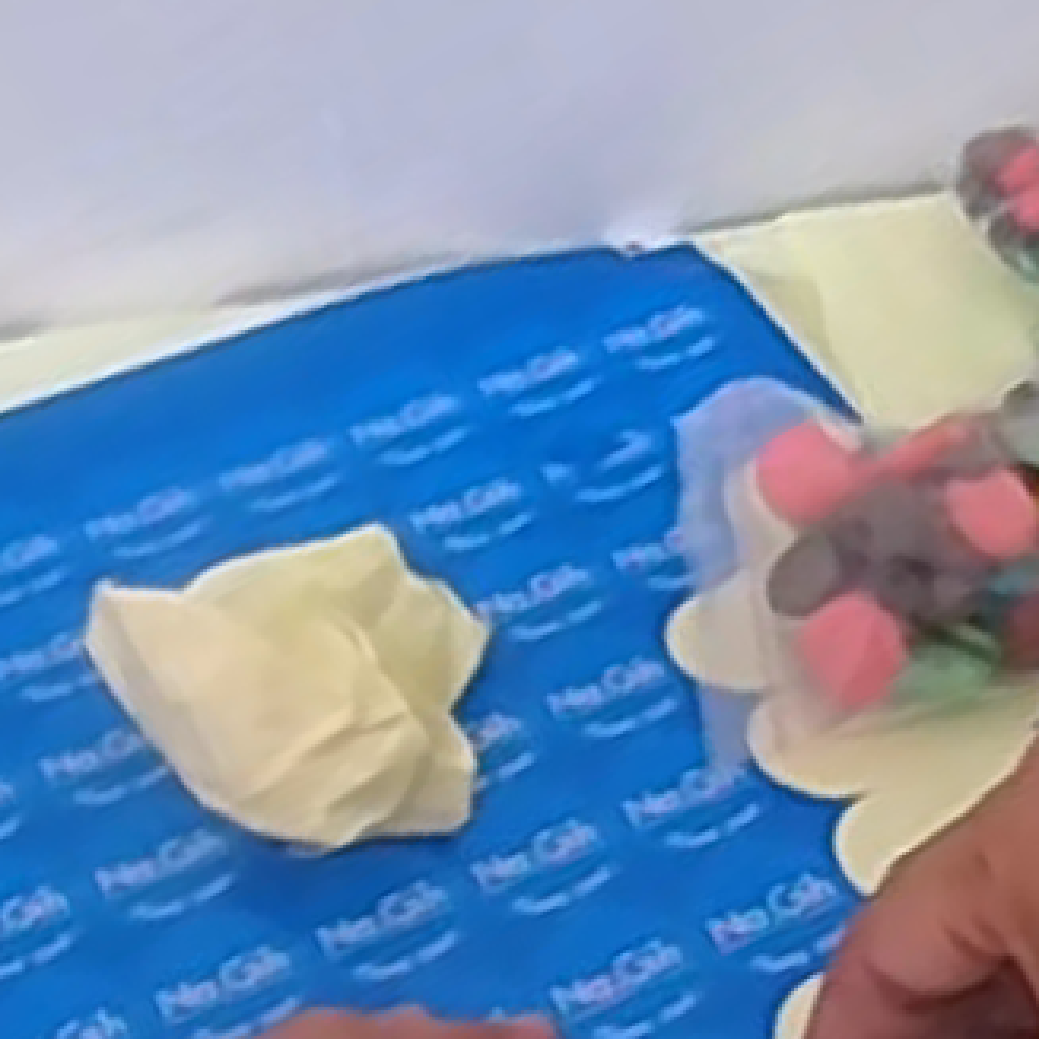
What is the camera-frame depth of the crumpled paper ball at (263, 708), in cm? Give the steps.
Edges: (84, 640), (489, 640)
Physical size across the line of sight ≈ 7.2 cm
Apparent size = 489 - 84 = 405 px
Focal length ≈ 2340 px
Distance = focal length × physical size / apparent size = 2340 × 7.2 / 405 = 41.6 cm
